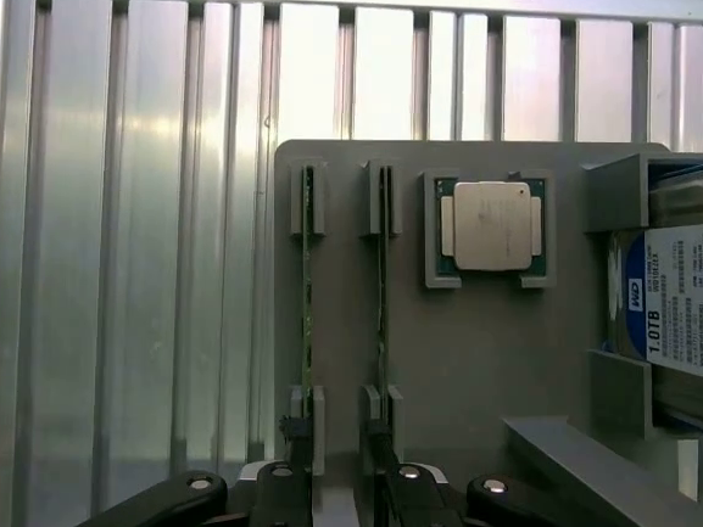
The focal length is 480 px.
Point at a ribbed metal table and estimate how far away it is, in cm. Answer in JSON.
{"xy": [107, 263], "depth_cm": 24.6}
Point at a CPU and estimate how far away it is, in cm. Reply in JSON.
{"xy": [491, 229], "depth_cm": 23.0}
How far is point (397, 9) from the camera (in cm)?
25.4
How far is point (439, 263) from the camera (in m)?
0.233
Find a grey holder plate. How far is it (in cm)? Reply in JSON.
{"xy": [472, 359], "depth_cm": 24.2}
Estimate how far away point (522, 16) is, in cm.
25.6
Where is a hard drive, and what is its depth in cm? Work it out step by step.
Pixel: (662, 310)
Endpoints: (655, 179), (655, 408)
Size in pixels = 408 − 179 = 229 px
Actual size ≈ 10.0 cm
Distance from the camera = focal length × actual size ÷ size in pixels = 480 × 10.0 ÷ 229 = 21.0 cm
